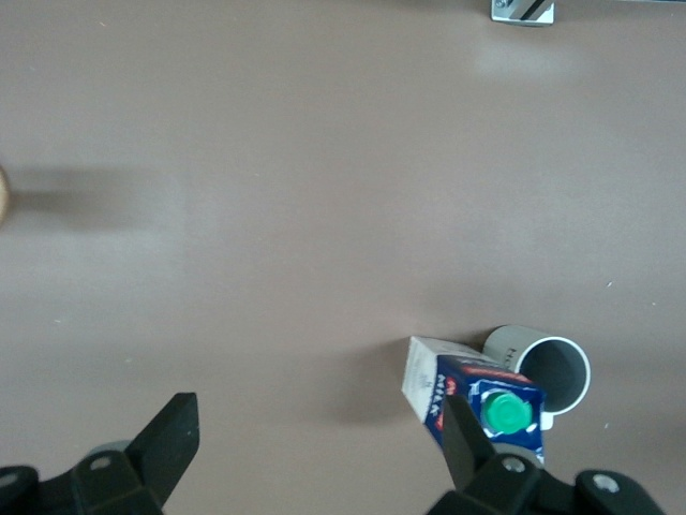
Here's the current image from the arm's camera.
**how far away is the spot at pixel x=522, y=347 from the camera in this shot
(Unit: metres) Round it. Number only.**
0.44

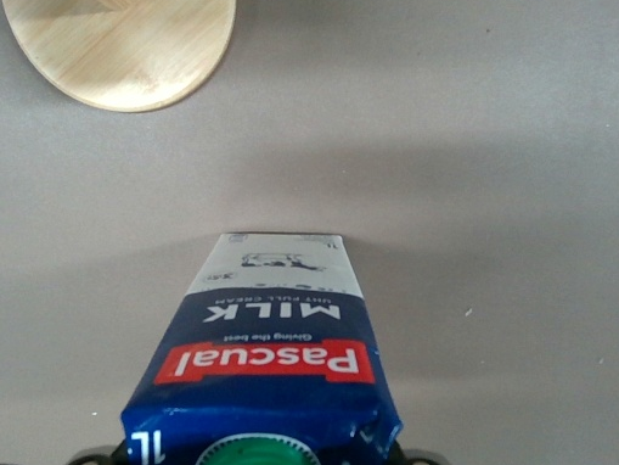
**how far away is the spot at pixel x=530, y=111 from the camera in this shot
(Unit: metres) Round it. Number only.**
0.29

